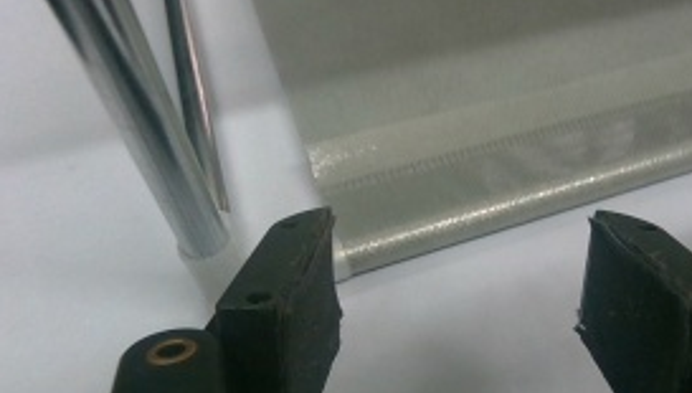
- The spot at x=409, y=117 vs the spot at x=67, y=77: is the first one nearer the camera? Reply YES or NO.
= YES
- The spot at x=244, y=196 vs the spot at x=434, y=277: is the first one nearer the camera? Reply YES or NO.
= NO
- The spot at x=242, y=328 vs the spot at x=224, y=216: is the first one nearer the camera? Reply YES or NO.
= YES
- the spot at x=264, y=201 further than 35 centimetres from cam
Reply YES or NO.
= NO
